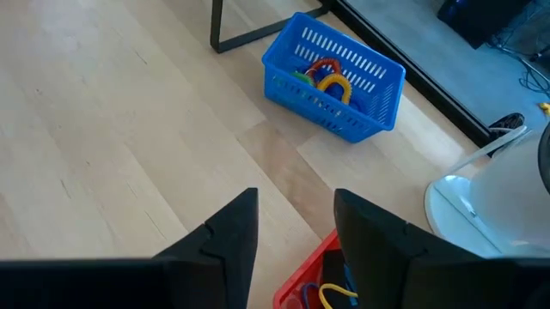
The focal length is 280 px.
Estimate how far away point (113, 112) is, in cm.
27.6
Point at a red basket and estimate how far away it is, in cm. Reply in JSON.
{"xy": [296, 282], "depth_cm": 20.5}
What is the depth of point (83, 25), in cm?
31.8
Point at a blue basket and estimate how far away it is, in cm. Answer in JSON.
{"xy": [308, 41], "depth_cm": 35.9}
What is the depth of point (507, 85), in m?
2.148
